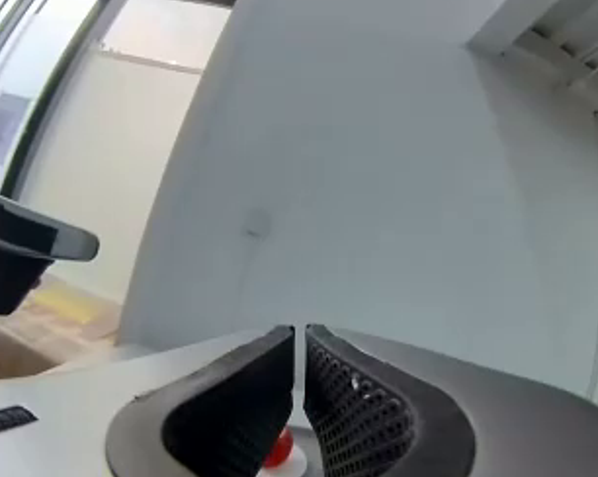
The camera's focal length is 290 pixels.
how far is the point at (256, 53) from the point at (18, 143) in real life
Round it. 135 centimetres.
Looking at this photo, what's the depth of the point at (167, 61)? Round it. 132 centimetres.
Distance of the point at (237, 92) from the lens? Round it. 103 centimetres.
Between the point at (256, 53) and the point at (83, 188), what's closest to the camera? The point at (256, 53).
In this picture, how far from the camera is the point at (94, 210)? Round it. 125 centimetres.
depth of the point at (18, 143)
Round it. 114 centimetres.
